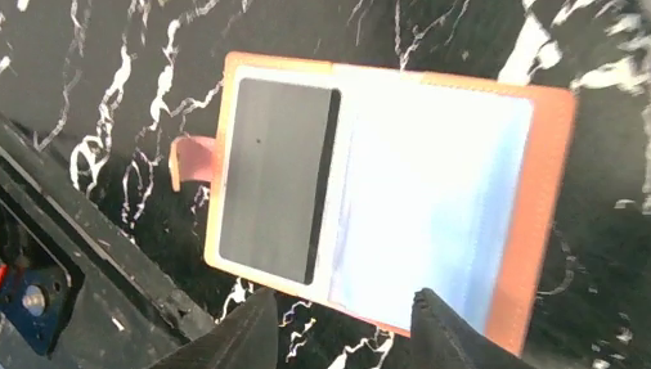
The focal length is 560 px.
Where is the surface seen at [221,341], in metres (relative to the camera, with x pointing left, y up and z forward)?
(0.019, -0.029, 0.103)

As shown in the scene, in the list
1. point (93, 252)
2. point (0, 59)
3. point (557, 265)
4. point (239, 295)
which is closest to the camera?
point (557, 265)

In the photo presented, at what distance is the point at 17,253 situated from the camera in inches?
14.56

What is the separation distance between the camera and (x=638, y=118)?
7.25 inches

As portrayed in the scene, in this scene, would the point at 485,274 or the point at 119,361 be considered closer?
the point at 485,274

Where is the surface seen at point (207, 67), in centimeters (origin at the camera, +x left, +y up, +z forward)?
(5.8, 5.8, 28.6)

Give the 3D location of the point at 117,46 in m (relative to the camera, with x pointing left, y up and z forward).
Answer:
(0.115, 0.076, 0.321)

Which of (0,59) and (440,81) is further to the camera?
(0,59)

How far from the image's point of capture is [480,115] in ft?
0.69

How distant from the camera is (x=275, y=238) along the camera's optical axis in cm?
25.6

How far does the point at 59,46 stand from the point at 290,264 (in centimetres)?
21.0

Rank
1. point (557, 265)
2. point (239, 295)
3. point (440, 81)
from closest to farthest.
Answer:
point (557, 265)
point (440, 81)
point (239, 295)

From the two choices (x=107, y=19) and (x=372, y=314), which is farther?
(x=107, y=19)

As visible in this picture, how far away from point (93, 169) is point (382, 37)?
0.644 ft

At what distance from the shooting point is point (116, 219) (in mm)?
325

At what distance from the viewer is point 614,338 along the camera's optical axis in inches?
7.39

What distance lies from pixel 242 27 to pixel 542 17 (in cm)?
13.8

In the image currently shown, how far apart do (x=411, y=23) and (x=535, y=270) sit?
0.11 meters

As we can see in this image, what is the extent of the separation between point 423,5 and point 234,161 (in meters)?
0.11

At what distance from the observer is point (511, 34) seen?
0.21m

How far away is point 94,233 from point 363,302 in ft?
0.65

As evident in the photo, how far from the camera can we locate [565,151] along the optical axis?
0.641 feet

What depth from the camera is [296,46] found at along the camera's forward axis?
0.843 ft
